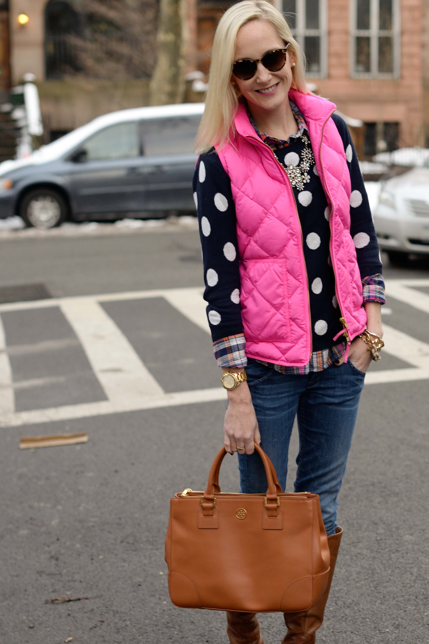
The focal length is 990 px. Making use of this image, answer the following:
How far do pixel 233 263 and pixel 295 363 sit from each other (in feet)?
1.13

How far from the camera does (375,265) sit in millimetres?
3147

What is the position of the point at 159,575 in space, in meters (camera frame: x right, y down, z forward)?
(-0.23, 1.05, 4.09)

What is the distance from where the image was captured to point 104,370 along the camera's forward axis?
767 cm

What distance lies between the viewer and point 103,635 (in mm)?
3588

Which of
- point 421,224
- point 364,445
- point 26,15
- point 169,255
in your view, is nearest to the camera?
point 364,445

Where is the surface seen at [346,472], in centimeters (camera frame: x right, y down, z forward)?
(71, 81, 532)

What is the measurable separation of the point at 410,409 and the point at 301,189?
12.4 feet

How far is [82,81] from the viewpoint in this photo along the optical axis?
30.2 m

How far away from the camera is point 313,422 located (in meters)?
3.09

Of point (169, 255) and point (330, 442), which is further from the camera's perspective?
point (169, 255)

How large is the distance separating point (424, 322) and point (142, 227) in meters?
8.13

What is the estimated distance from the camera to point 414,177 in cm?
1206

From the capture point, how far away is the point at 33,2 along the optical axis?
3039 centimetres

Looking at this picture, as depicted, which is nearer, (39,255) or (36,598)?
(36,598)

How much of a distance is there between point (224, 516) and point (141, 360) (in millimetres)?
5190

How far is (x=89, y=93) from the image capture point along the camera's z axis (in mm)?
30055

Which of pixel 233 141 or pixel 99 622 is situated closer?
pixel 233 141

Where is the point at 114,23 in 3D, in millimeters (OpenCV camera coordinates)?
(-3154, -9357, 31267)

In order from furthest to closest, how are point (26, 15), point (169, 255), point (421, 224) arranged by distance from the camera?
1. point (26, 15)
2. point (169, 255)
3. point (421, 224)

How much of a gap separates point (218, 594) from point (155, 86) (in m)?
22.5

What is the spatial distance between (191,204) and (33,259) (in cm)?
419

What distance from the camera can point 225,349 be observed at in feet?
9.47
